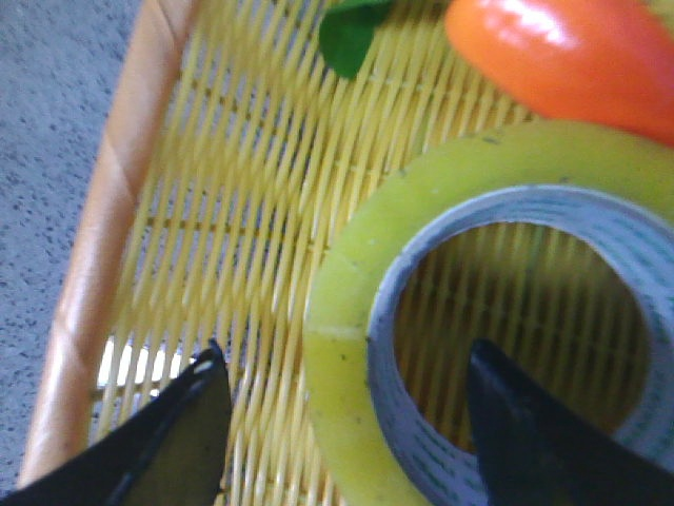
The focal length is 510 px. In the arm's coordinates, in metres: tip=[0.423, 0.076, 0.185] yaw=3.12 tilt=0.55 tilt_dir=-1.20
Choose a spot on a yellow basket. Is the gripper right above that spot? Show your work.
Yellow basket: at (242, 153)
Spot straight below the gripper: (353, 376)
Offset right in the image ≈ -0.038 m
Offset up in the image ≈ 0.066 m
Image right, in the arm's axes = (cos(yaw), sin(yaw)) = (cos(3.12), sin(3.12)) = (-1.000, 0.022)
Image up, in the arm's axes = (-sin(yaw), cos(yaw)) = (-0.022, -1.000)
Move = offset right × image right + offset up × image up = -0.038 × (-1.000, 0.022) + 0.066 × (-0.022, -1.000) = (0.037, -0.067) m
New position = tip + move = (0.423, 0.076) + (0.037, -0.067) = (0.460, 0.009) m
Distance to move = √(0.037² + (-0.067)²) = 0.077 m
Lined up (within 0.02 m)? 0.077 ≥ 0.02, so no
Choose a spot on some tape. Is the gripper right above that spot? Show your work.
Tape: at (597, 183)
Spot straight below the gripper: (353, 376)
Offset right in the image ≈ 0.060 m
Offset up in the image ≈ 0.044 m
Image right, in the arm's axes = (cos(yaw), sin(yaw)) = (cos(3.12), sin(3.12)) = (-1.000, 0.022)
Image up, in the arm's axes = (-sin(yaw), cos(yaw)) = (-0.022, -1.000)
Move = offset right × image right + offset up × image up = 0.060 × (-1.000, 0.022) + 0.044 × (-0.022, -1.000) = (-0.061, -0.043) m
New position = tip + move = (0.423, 0.076) + (-0.061, -0.043) = (0.362, 0.033) m
Distance to move = √((-0.061)² + (-0.043)²) = 0.075 m
Lined up (within 0.02 m)? 0.075 ≥ 0.02, so no
